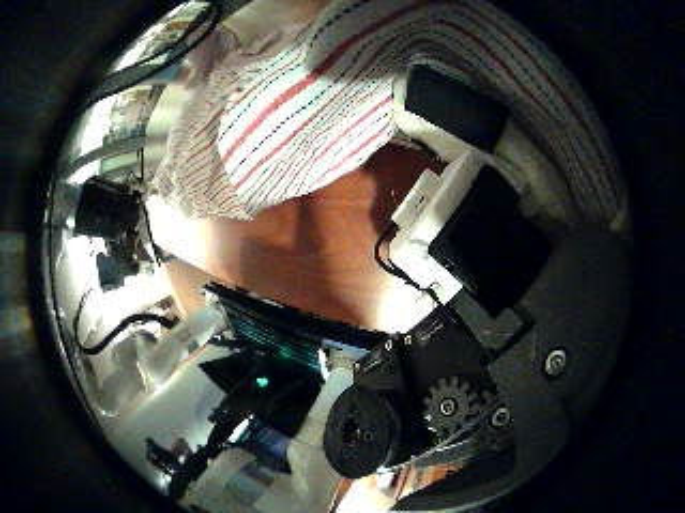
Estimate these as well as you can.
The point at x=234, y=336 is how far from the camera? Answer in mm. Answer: 449 millimetres
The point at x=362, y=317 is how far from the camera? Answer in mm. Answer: 159 millimetres
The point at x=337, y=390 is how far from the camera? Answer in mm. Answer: 217 millimetres
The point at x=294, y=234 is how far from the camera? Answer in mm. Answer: 155 millimetres
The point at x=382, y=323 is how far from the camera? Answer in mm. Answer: 153 millimetres
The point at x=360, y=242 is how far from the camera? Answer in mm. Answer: 133 millimetres
